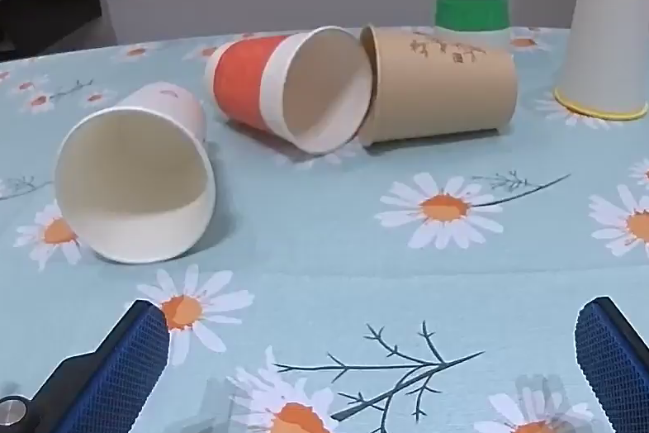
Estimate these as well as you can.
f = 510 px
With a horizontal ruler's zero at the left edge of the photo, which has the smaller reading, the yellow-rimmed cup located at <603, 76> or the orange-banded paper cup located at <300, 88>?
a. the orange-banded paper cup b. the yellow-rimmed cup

a. the orange-banded paper cup

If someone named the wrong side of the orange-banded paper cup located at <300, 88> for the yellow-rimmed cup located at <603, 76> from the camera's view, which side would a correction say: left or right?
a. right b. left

a. right

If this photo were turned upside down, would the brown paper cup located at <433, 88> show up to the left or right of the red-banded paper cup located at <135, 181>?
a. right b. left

b. left

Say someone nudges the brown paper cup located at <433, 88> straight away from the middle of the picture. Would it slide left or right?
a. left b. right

b. right

